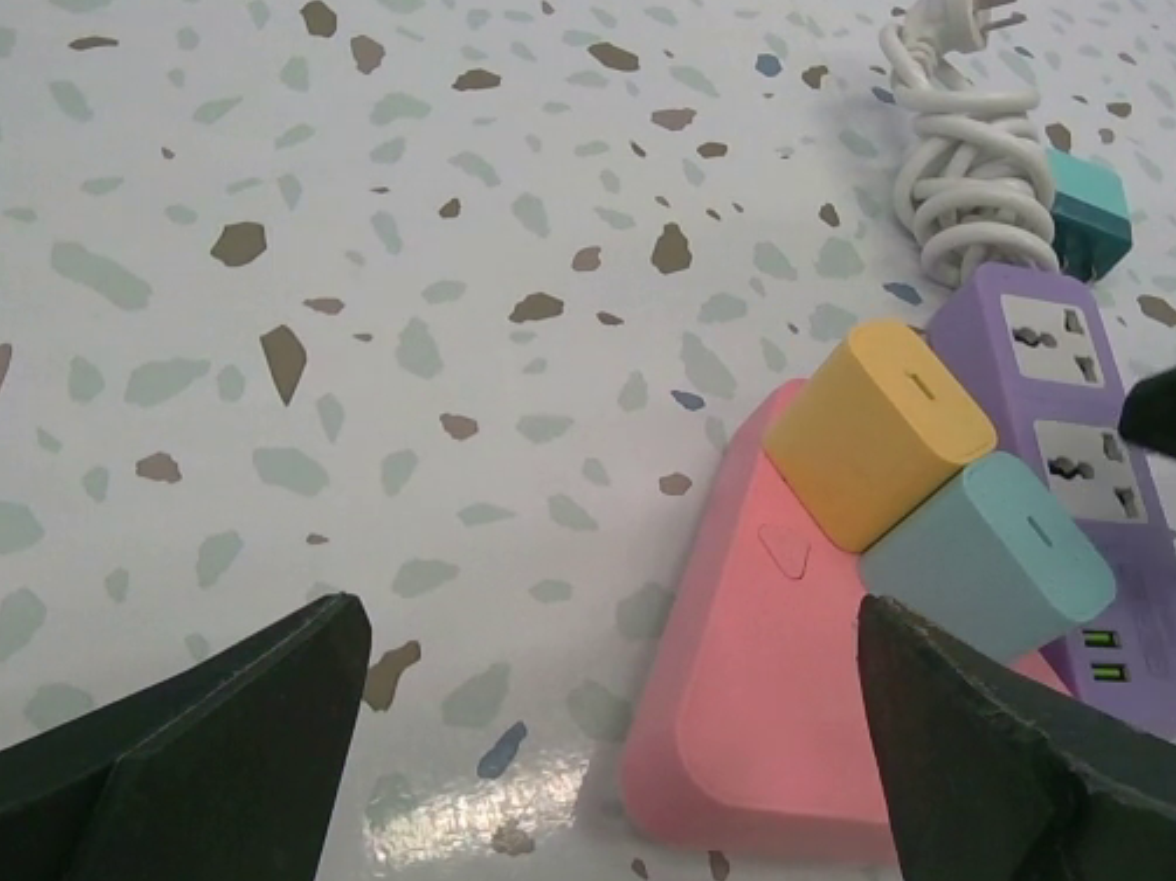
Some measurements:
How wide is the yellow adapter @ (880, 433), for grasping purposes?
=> 5cm.
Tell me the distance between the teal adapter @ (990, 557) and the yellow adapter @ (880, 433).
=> 4cm.
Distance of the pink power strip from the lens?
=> 20cm.
